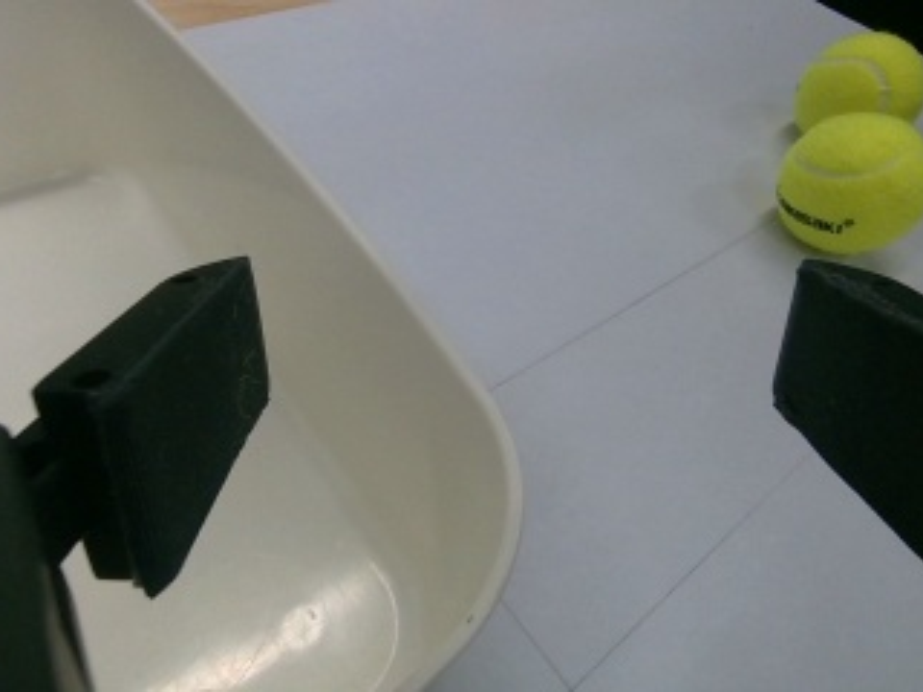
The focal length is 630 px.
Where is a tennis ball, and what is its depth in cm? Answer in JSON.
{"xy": [858, 171], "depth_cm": 27.5}
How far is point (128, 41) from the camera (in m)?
0.209
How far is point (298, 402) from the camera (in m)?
0.212
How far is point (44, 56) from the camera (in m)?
0.235
